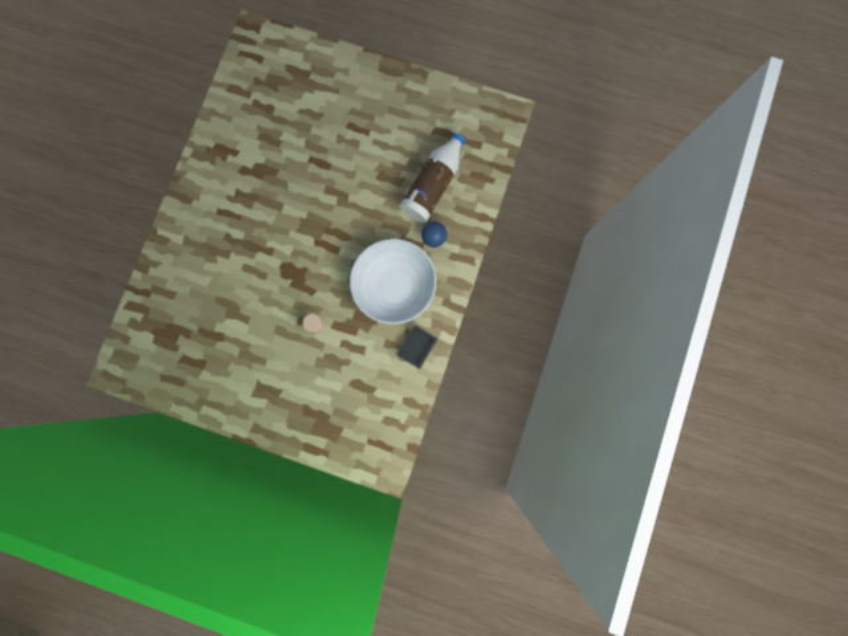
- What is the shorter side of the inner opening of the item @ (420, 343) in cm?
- 4.8 cm
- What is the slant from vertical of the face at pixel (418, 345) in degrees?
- 89°
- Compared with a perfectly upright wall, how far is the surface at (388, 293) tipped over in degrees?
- 89°
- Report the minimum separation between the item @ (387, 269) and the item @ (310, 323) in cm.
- 8.6 cm
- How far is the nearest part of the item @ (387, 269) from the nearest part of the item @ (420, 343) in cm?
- 2.4 cm
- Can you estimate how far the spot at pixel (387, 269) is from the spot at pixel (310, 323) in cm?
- 20.6 cm
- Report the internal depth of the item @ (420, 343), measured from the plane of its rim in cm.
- 1.3 cm
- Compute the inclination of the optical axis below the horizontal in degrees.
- 83°
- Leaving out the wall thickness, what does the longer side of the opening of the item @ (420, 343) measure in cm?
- 6.6 cm
